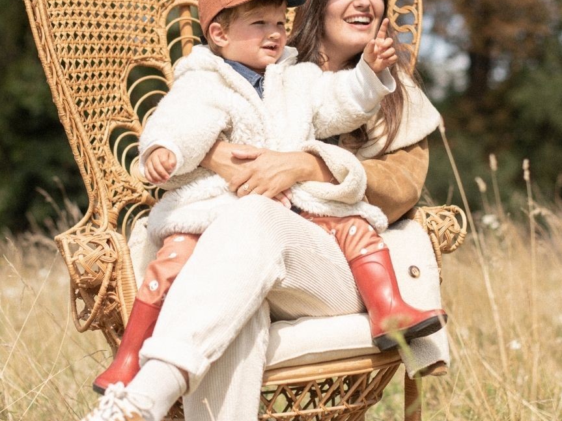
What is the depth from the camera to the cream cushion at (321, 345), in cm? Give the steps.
Edge pixels: (267, 347), (370, 333)
True size across the line of sight ≈ 24.1 cm
Size in pixels = √((370 − 267)² + (347 − 333)²) = 104 px
Focal length ≈ 850 px
Depth = focal length × true size ÷ size in pixels = 850 × 24.1 ÷ 104 = 197.0 cm
